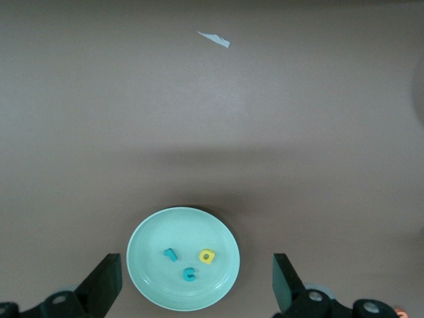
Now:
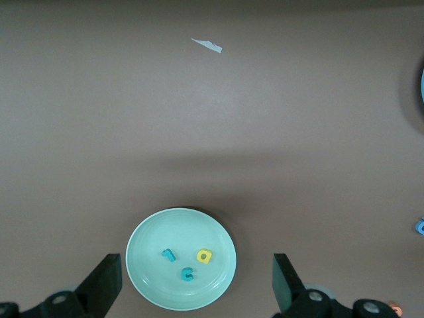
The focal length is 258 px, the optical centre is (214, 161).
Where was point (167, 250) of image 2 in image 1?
[169, 250]
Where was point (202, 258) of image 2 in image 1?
[205, 258]
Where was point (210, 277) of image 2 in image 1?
[212, 277]
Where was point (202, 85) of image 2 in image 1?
[208, 81]
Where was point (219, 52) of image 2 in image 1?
[227, 46]
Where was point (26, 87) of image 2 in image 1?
[25, 79]
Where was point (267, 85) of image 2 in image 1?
[276, 81]
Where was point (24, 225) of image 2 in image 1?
[22, 222]
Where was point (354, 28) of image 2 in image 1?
[367, 24]
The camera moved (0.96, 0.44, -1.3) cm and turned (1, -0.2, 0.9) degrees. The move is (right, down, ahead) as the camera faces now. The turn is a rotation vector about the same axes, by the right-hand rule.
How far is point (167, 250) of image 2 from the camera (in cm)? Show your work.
In image 1: (169, 250)
Lens distortion: small
With the camera's turn undone = (169, 250) rotated by (-1, 0.2, -0.9) degrees = (171, 256)
Parallax in y = 256 - 250 = 6 px, too small to triangulate
Depth ≈ 47.1 cm
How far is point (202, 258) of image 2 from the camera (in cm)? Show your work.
In image 1: (205, 258)
Lens distortion: small
With the camera's turn undone = (205, 258) rotated by (-1, 0.2, -0.9) degrees = (207, 263)
Parallax in x = 207 - 202 = 5 px, too small to triangulate
Depth ≈ 47.5 cm
